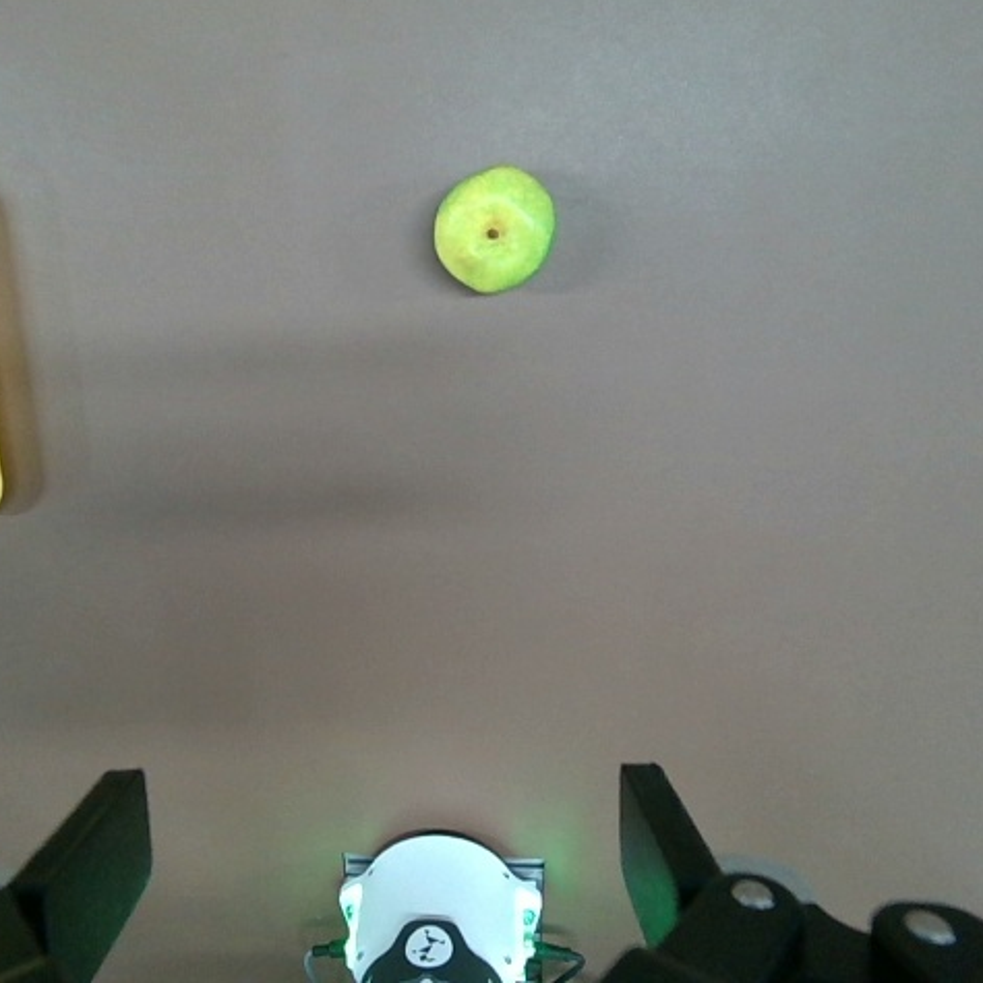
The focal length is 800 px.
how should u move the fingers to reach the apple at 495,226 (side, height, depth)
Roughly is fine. Expressed in the hand's own frame, the displacement to the apple at 495,226 is 0.05 metres right, 0.18 metres up and 0.36 metres forward.
